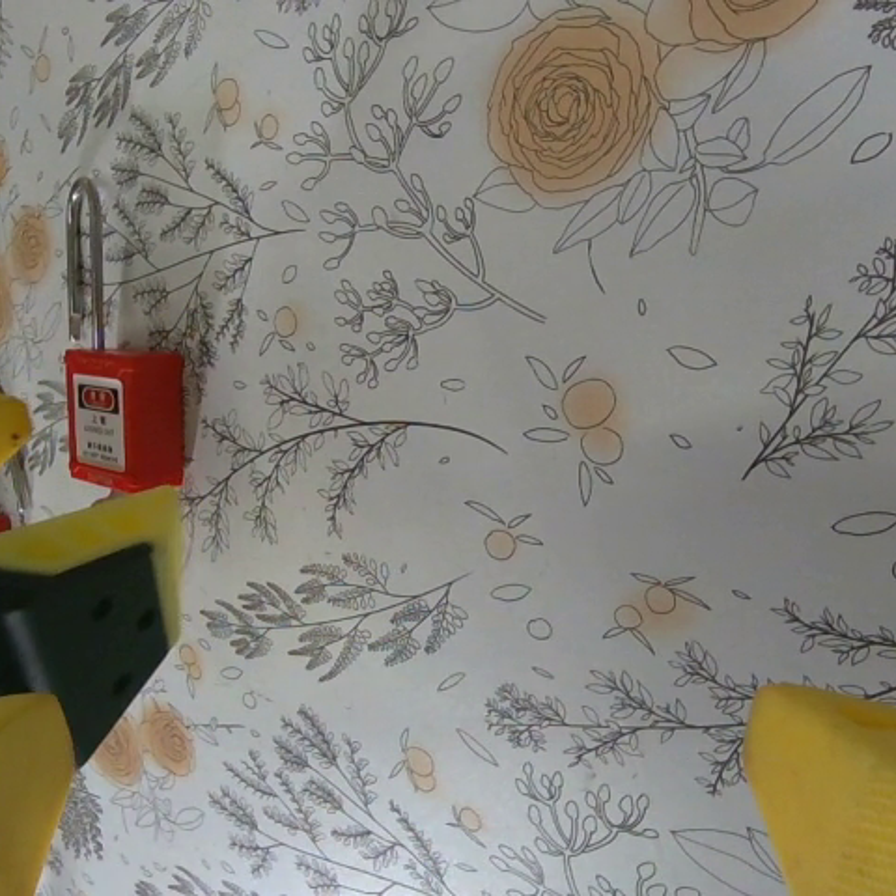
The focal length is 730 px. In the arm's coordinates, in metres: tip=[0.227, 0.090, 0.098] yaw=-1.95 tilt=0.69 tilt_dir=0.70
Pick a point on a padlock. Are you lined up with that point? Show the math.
Padlock: at (122, 392)
Going straight down, the gripper lands at: (633, 560)
Offset right in the picture ≈ -0.153 m
Offset up in the picture ≈ 0.036 m
Picture right, in the arm's axes = (cos(yaw), sin(yaw)) = (cos(-1.95), sin(-1.95)) = (-0.370, -0.929)
Picture up, in the arm's axes = (-sin(yaw), cos(yaw)) = (0.929, -0.370)
Move = offset right · picture right + offset up · picture up = -0.153 · (-0.370, -0.929) + 0.036 · (0.929, -0.370) = (0.090, 0.129) m
New position = tip + move = (0.227, 0.090) + (0.090, 0.129) = (0.317, 0.219) m
Distance to move = √(0.090² + 0.129²) = 0.157 m
Lined up (within 0.02 m)? 0.157 ≥ 0.02, so no
